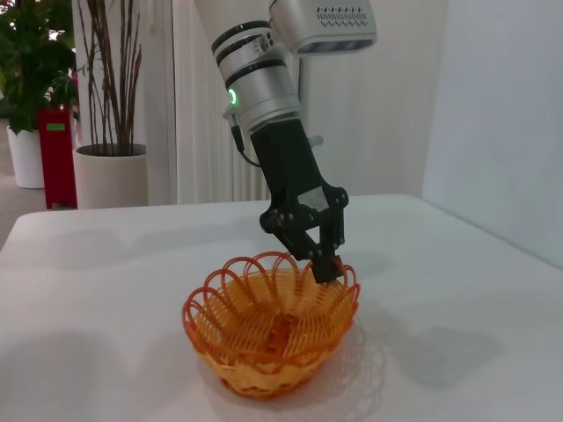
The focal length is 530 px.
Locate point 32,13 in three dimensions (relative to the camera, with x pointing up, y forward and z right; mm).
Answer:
(839, 2268, -1073)

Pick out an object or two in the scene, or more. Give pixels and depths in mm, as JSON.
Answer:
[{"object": "basket", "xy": [272, 325], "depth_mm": 410}]

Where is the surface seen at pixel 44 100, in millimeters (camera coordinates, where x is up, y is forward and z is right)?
(511, 2462, -1111)

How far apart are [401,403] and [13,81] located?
2.49 meters

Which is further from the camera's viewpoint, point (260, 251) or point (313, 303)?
point (260, 251)

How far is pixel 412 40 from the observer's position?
0.91 metres

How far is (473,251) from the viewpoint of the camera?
638 millimetres

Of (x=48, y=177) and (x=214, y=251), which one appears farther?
(x=48, y=177)

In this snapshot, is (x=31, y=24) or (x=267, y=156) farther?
(x=31, y=24)

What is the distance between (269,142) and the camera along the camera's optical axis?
0.38m

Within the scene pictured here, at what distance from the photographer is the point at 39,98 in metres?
2.44

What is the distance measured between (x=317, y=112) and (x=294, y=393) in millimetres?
1130

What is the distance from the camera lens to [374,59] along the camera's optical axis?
3.471ft

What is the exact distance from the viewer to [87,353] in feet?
1.31

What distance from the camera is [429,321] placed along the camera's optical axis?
0.46m

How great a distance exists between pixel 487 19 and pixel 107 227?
1.846 feet

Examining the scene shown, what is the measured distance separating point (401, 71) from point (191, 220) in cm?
47.8

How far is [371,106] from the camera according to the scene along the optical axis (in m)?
1.07
